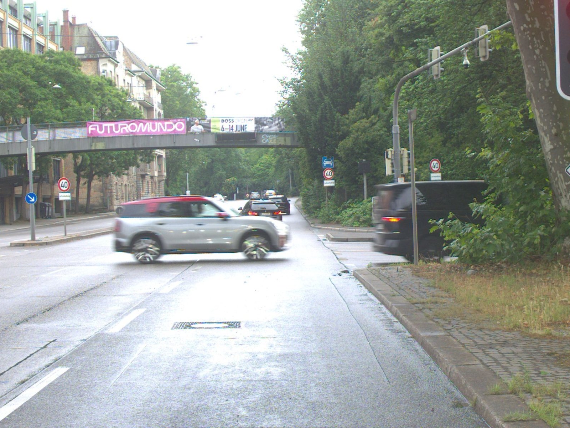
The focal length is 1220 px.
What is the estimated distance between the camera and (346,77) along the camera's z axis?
64467 mm

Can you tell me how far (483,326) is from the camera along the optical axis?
1266cm

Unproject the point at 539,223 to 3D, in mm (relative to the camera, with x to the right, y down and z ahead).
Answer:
(4699, 166, 22615)

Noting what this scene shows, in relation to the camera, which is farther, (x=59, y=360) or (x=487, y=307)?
(x=487, y=307)

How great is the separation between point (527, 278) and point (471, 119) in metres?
45.8

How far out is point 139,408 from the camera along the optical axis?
8980 millimetres

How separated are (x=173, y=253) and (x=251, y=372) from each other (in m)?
19.4

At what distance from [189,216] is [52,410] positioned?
21.4 metres

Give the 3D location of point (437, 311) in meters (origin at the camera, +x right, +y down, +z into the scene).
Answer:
(1.85, 1.17, 14.79)

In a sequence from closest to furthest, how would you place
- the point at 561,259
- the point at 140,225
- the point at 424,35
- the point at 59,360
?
1. the point at 59,360
2. the point at 561,259
3. the point at 140,225
4. the point at 424,35

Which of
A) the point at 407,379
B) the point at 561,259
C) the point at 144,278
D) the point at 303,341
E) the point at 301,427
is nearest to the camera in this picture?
the point at 301,427

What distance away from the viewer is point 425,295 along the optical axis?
676 inches

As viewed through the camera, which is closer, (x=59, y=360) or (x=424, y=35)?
(x=59, y=360)

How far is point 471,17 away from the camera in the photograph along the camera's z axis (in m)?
54.5

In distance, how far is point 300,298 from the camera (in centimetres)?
1875

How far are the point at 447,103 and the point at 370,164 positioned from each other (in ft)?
23.7

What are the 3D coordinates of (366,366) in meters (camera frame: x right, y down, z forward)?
(0.73, 1.35, 10.94)

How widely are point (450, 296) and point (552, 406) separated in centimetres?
849

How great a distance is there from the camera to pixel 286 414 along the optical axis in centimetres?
874

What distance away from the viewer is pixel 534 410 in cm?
812

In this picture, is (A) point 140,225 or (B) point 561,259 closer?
(B) point 561,259

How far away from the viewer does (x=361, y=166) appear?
6192 centimetres

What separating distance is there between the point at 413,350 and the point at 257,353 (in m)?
1.56
